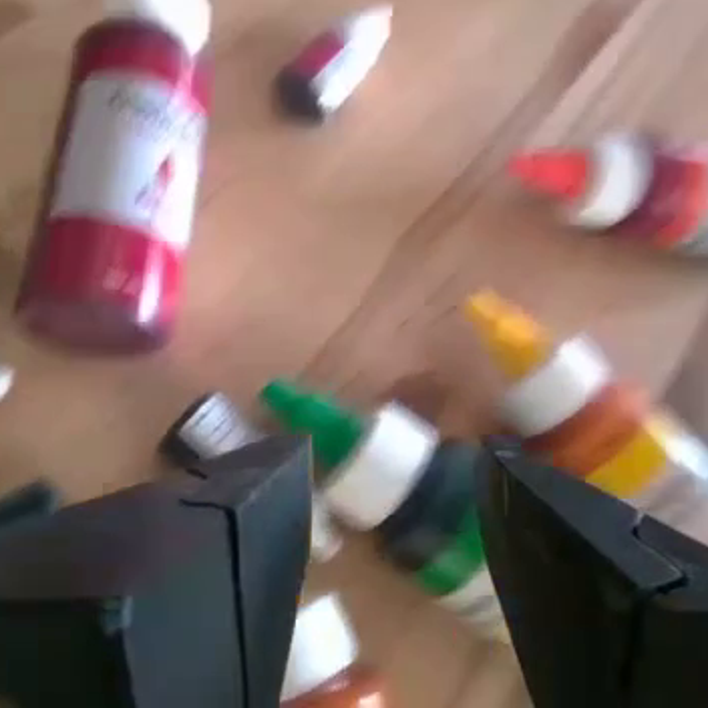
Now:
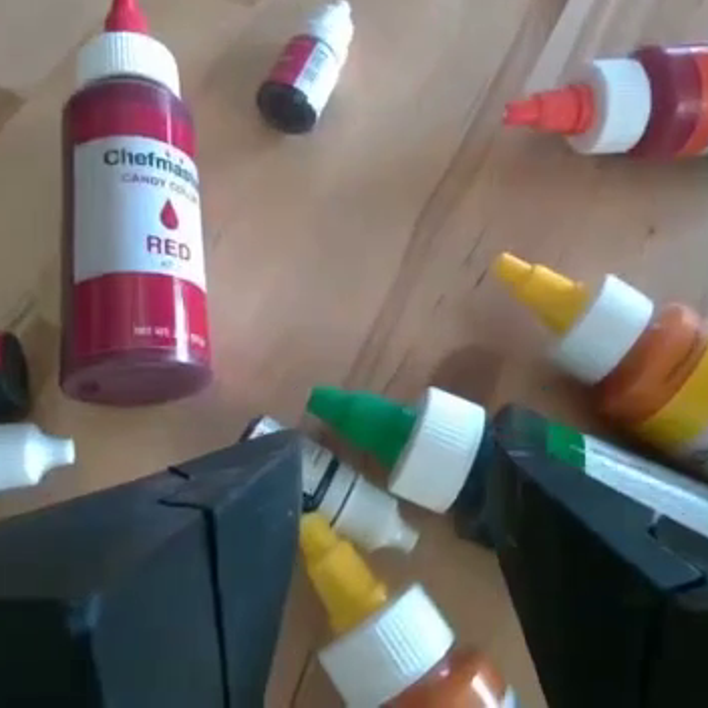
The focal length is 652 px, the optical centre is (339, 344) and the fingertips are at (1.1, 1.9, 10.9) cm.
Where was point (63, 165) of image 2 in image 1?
[64, 95]
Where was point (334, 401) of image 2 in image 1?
[290, 394]
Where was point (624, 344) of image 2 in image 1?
[565, 409]
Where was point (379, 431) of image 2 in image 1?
[325, 434]
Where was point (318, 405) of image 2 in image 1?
[273, 394]
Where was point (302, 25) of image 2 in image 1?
[335, 22]
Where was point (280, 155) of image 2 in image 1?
[283, 143]
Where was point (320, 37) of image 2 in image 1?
[348, 40]
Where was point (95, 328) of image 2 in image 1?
[61, 268]
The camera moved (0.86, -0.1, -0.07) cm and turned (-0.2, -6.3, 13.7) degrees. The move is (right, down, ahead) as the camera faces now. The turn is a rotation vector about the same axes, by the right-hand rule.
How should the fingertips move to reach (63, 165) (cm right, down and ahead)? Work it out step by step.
In image 1: (64, 95)
Lens distortion: small
Without the rotation = (64, 95) rotated by (0.2, 6.3, -13.7) degrees = (96, 164)
Disparity in x = 96 - 63 = 33 px
Pixels from centre = 96 - 339 = -243 px
Depth = (focal length × move right - pixels from centre × move ahead) / disparity = (652 × 0.86 - (-243) × (-0.07)) / 33 = (560.72 - 17.01) / 33 = 543.71 / 33 = 16.5 cm
Right of the camera = (x - centre x) × depth / focal length = (63 - 339) × 16.5 / 652 = -7.0 cm
Down from the camera = (y - centre y) × depth / focal length = (165 - 344) × 16.5 / 652 = -4.5 cm
Offset = (right, down, depth) - fingertips = (-7.0, -4.5, 16.5) - (1.1, 1.9, 10.9) = (-8.1, -6.4, 5.6) cm
Between the fingers? no
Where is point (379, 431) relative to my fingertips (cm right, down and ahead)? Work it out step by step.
In image 1: (325, 434)
Lens distortion: small
Without the rotation = (325, 434) rotated by (0.2, 6.3, -13.7) degrees = (418, 424)
Disparity in x = 418 - 379 = 39 px
Pixels from centre = 418 - 339 = 79 px
Depth = (focal length × move right - pixels from centre × move ahead) / disparity = (652 × 0.86 - 79 × (-0.07)) / 39 = (560.72 - (-5.53)) / 39 = 566.25 / 39 = 14.5 cm
Right of the camera = (x - centre x) × depth / focal length = (379 - 339) × 14.5 / 652 = 0.9 cm
Down from the camera = (y - centre y) × depth / focal length = (431 - 344) × 14.5 / 652 = 1.9 cm
Offset = (right, down, depth) - fingertips = (0.9, 1.9, 14.5) - (1.1, 1.9, 10.9) = (-0.2, 0.0, 3.6) cm
Between the fingers? no
